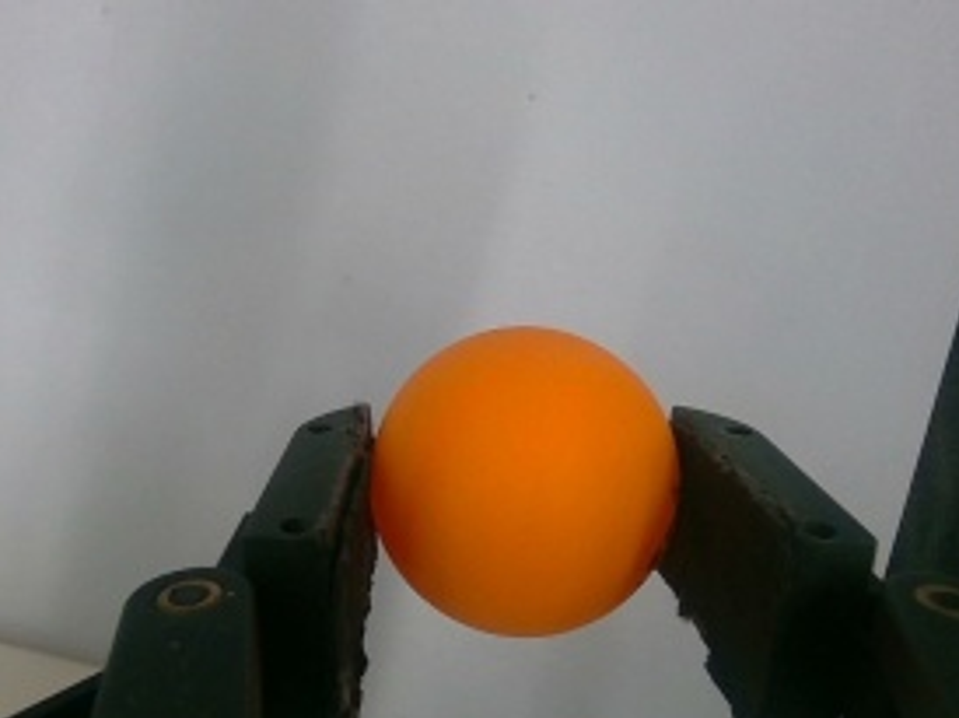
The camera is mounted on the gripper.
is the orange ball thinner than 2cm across no
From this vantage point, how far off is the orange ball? The orange ball has a depth from the camera of 7.6cm.
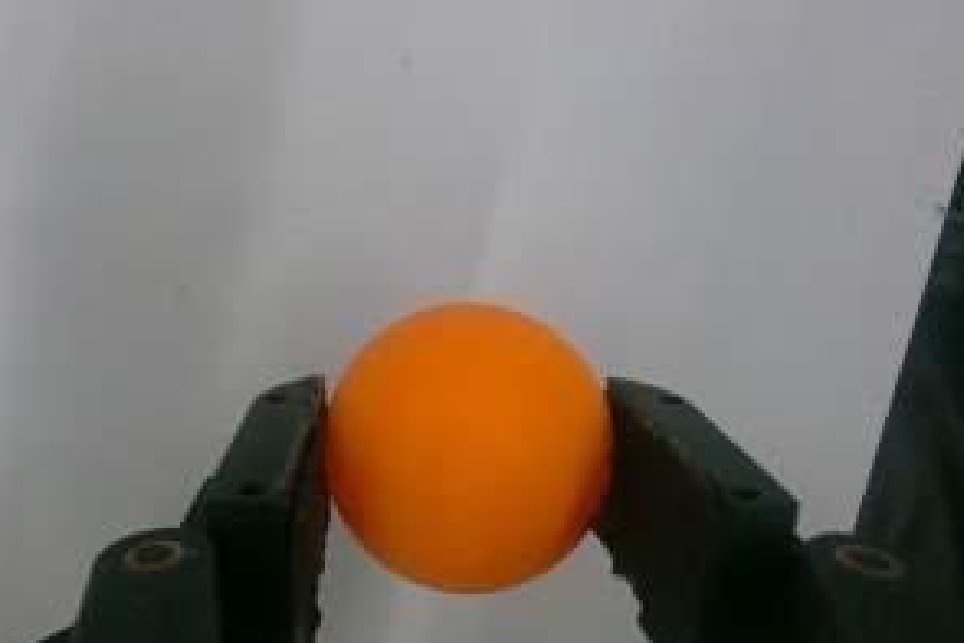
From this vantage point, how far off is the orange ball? The orange ball has a depth from the camera of 7.6cm.
